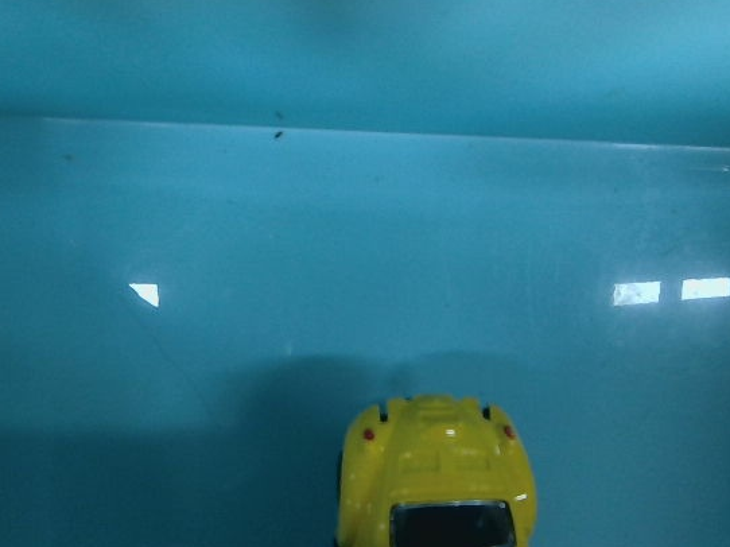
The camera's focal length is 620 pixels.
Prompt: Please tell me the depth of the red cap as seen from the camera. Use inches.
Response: red cap not visible

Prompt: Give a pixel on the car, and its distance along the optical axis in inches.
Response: 438,496, 5.0 inches

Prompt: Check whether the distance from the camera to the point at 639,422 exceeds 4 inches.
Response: yes

